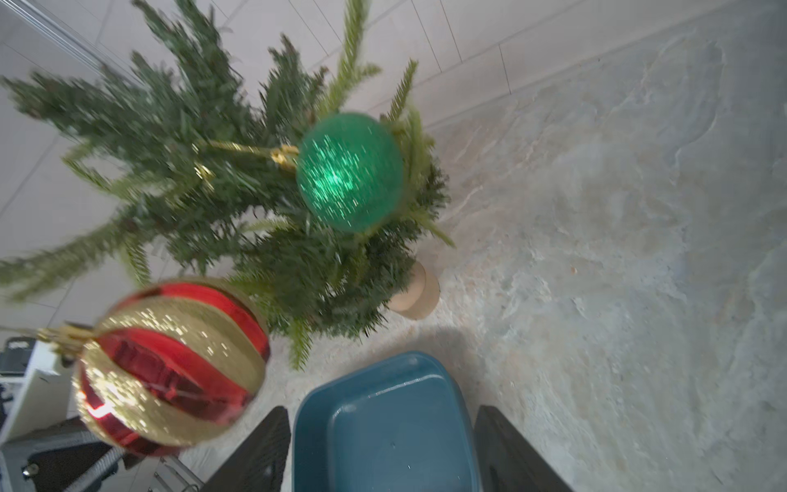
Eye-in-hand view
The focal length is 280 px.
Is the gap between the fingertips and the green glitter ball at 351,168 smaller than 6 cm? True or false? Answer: False.
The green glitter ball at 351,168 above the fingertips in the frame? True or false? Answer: True.
